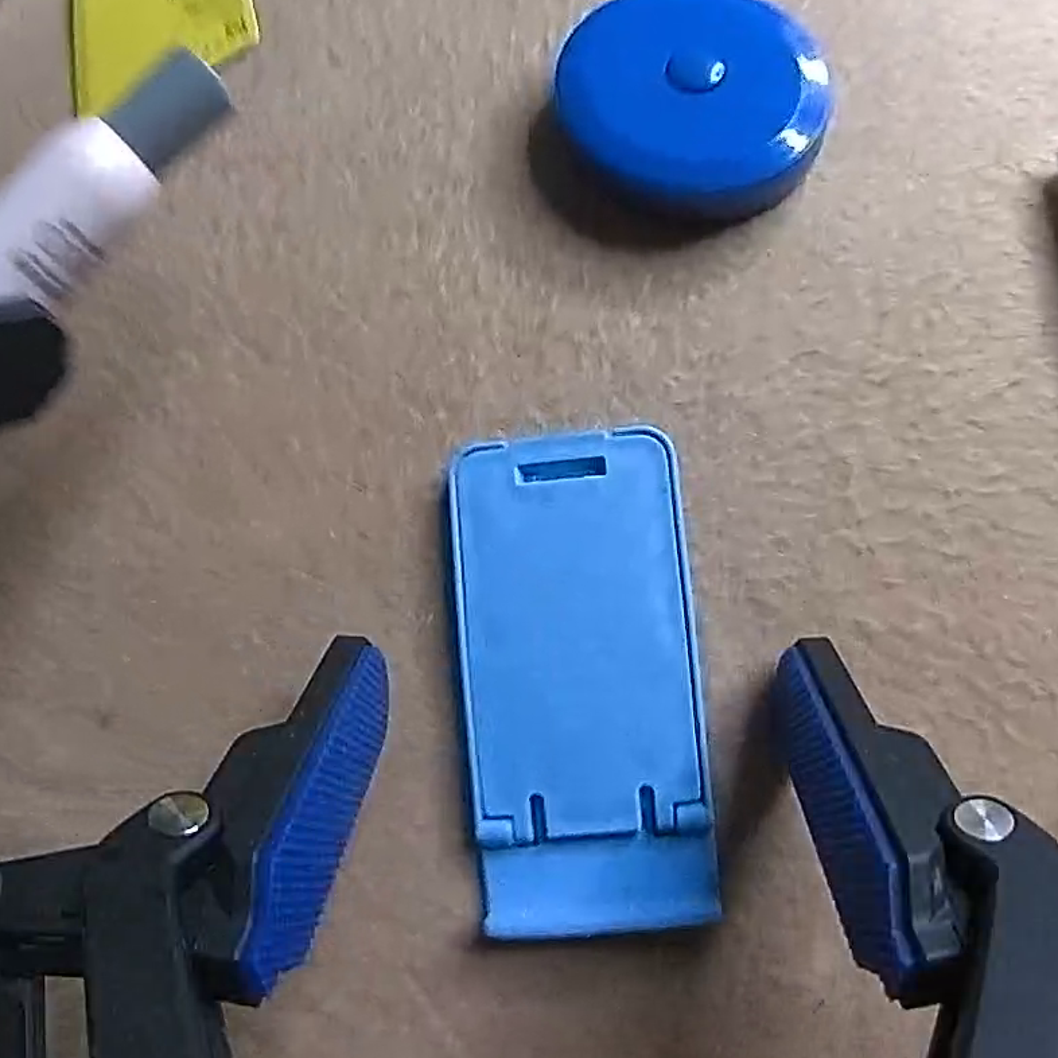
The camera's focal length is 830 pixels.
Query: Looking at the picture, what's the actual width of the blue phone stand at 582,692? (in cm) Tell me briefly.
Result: The blue phone stand at 582,692 measures 3.7 centimetres across.
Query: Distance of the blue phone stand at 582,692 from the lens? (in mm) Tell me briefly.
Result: The range from the camera to the blue phone stand at 582,692 is 121 millimetres.
